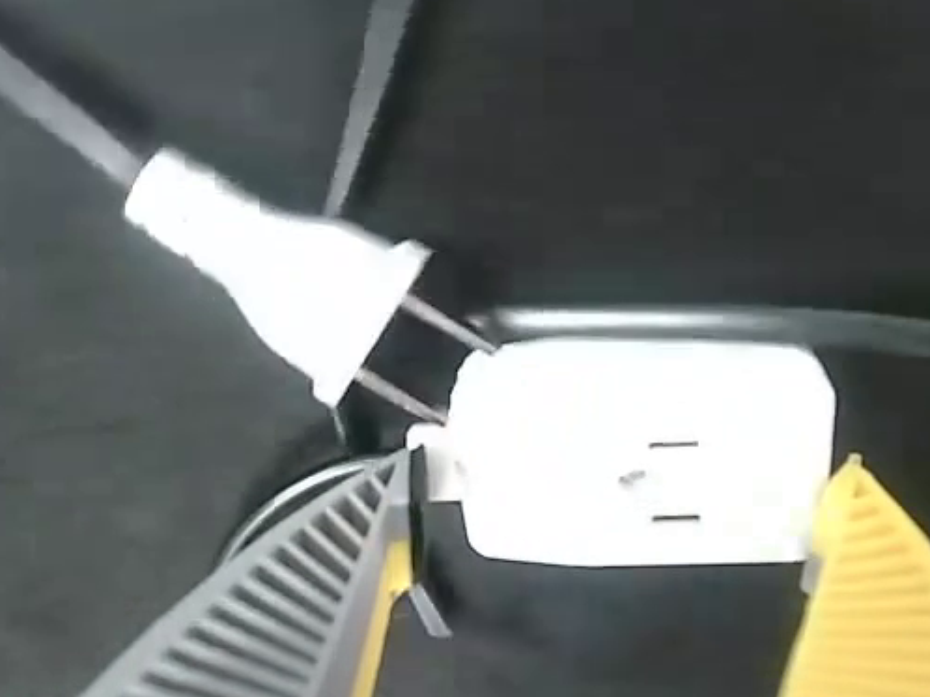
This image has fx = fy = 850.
longest extent of the white outlet socket near x=643, y=451 = 2 inches
the white outlet socket near x=643, y=451 camera depth = 5 inches
depth to the white two-prong plug near x=281, y=273 = 4 inches
